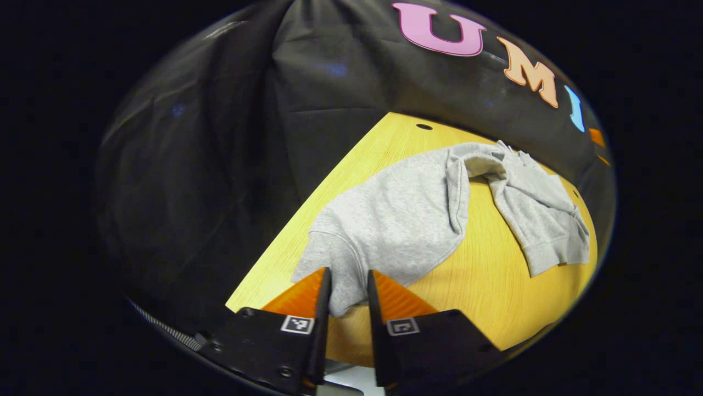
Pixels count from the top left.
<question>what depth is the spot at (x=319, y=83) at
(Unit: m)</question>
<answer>Looks like 0.457 m.</answer>
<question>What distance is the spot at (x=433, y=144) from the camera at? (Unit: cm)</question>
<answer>37.0 cm.</answer>
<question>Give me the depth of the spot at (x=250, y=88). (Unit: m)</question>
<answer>I'd estimate 0.326 m.</answer>
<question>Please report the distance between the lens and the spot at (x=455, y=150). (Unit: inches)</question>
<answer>Depth: 11.2 in.</answer>
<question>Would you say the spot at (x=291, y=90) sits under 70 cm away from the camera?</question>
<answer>yes</answer>
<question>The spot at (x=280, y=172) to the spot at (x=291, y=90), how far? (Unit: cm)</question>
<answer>Roughly 35.0 cm in a straight line.</answer>
